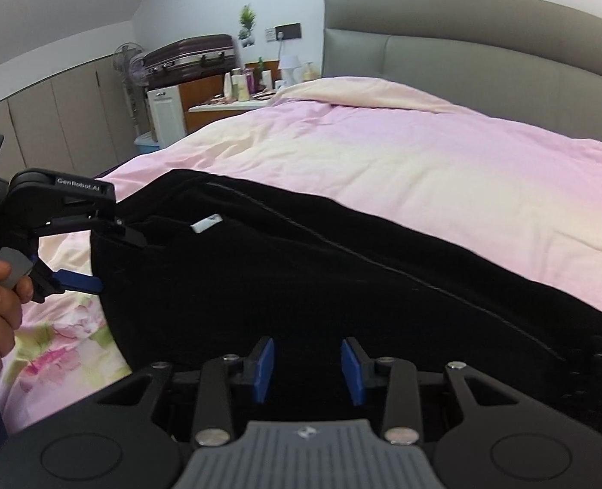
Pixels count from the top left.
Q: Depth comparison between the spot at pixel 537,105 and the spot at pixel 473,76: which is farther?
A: spot at pixel 473,76
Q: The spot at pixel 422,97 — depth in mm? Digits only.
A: 787
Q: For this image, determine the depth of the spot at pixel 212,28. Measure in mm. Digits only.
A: 1861
